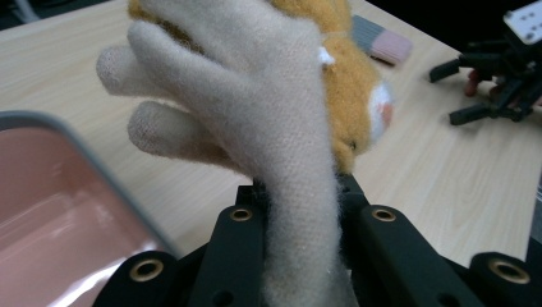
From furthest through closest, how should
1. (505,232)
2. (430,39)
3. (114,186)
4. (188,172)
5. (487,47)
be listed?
(430,39) > (487,47) > (505,232) > (188,172) > (114,186)

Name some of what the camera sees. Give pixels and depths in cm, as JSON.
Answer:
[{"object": "cream-and-orange fuzzy knit glove", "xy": [269, 96], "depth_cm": 7.6}]

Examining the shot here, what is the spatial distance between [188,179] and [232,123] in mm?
196

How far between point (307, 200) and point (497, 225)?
328mm

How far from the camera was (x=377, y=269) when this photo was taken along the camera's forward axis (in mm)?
61

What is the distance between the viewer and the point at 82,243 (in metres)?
0.212

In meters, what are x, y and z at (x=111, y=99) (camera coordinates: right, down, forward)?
(-0.173, -0.059, 0.299)

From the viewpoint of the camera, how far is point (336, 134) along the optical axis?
0.275ft

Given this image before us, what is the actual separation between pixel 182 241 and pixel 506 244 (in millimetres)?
321

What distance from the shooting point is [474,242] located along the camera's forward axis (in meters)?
0.279

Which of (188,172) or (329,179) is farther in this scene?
(188,172)

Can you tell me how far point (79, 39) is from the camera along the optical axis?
34.4 cm

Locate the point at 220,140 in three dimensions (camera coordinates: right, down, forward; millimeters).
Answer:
(-16, -4, 86)

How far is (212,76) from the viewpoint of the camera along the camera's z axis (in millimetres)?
80

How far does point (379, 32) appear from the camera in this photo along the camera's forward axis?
17.98 inches

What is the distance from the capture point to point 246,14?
0.266 ft

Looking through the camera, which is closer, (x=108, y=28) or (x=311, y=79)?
(x=311, y=79)
